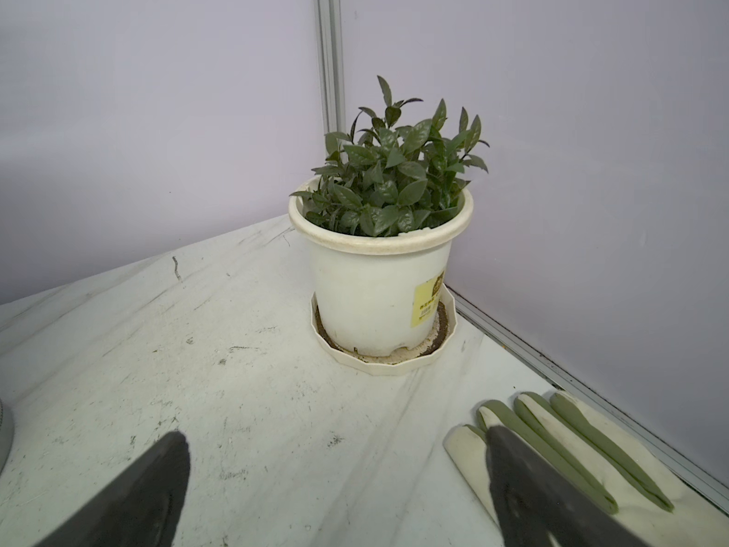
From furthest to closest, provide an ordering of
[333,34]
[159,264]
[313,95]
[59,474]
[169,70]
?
[313,95], [333,34], [159,264], [169,70], [59,474]

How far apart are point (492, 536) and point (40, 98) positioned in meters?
0.620

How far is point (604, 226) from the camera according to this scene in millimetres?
301

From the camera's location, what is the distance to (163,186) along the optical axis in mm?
465

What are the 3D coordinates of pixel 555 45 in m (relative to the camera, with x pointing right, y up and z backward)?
(0.161, 0.182, -0.280)

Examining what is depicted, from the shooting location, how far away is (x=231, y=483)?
235 mm

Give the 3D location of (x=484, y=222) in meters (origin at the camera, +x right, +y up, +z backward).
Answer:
(0.145, 0.059, -0.401)

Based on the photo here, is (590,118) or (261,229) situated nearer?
(590,118)

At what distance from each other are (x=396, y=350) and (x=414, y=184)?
17.3cm

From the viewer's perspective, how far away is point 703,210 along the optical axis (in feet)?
0.815

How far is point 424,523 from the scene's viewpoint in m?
0.222

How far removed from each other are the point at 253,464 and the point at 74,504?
0.135m

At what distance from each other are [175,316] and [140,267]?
0.503 feet

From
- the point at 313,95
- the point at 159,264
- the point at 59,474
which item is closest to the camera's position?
the point at 59,474

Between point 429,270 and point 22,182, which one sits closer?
point 429,270

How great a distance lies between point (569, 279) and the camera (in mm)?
343

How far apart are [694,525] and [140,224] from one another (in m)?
0.657

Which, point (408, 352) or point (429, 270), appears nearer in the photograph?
point (429, 270)

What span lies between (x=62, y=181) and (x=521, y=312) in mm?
629

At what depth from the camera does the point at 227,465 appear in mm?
245

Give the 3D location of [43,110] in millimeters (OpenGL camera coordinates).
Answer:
(-406, 192, -349)

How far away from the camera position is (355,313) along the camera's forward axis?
289 millimetres

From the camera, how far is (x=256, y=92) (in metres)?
0.486
